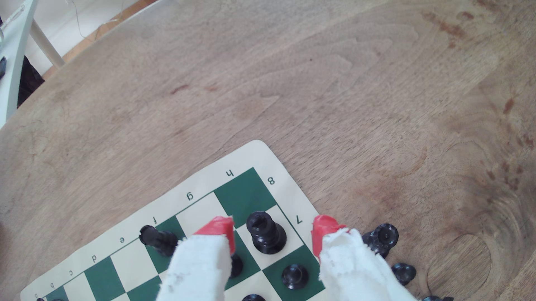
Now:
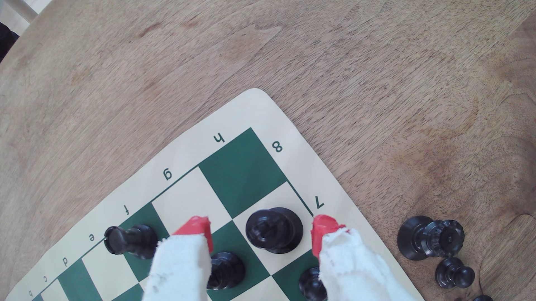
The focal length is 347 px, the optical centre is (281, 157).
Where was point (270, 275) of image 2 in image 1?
[261, 270]
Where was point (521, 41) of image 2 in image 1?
[474, 99]
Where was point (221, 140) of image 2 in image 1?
[231, 174]
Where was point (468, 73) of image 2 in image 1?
[420, 129]
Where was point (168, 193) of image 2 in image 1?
[189, 210]
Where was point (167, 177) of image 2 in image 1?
[189, 198]
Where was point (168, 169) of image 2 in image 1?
[190, 192]
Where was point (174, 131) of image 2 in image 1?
[197, 166]
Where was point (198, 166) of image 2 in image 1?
[213, 192]
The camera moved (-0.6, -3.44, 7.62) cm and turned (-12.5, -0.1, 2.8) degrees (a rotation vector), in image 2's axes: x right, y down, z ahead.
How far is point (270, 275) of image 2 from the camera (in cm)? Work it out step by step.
Match in image 1: (261, 270)
Lens distortion: too large to triangulate
Depth ≈ 17.8 cm
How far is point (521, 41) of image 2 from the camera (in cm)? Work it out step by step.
Match in image 1: (474, 99)
Lens distortion: too large to triangulate
Depth ≈ 19.4 cm
